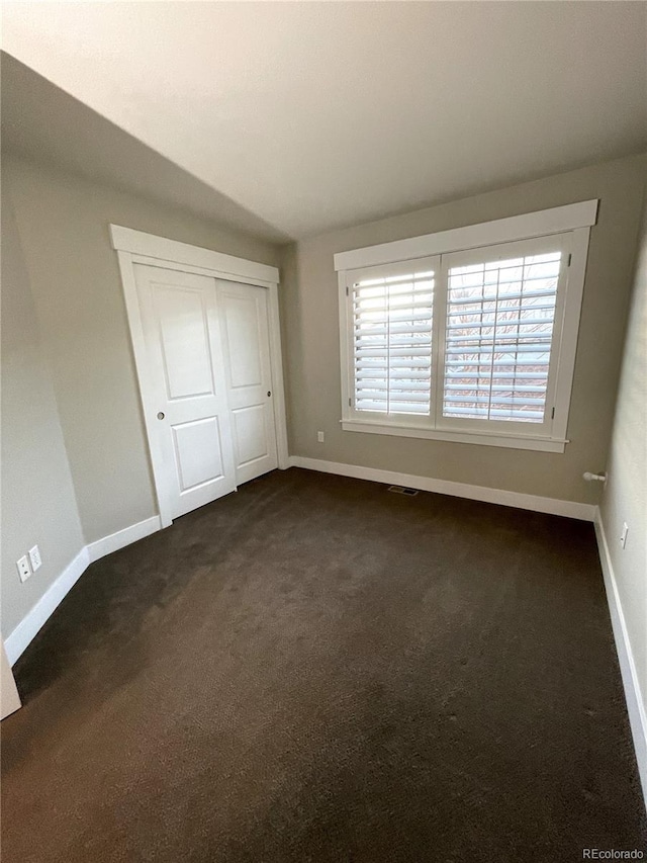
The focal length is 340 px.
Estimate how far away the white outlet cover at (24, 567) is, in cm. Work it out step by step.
Opposite edges: (20, 557), (27, 580)
Actual size ~ 11.8 cm
Size in pixels = sqrt((27 - 20)**2 + (580 - 557)**2) = 24 px
Depth = focal length * actual size / size in pixels = 340 * 11.8 / 24 = 167.2 cm
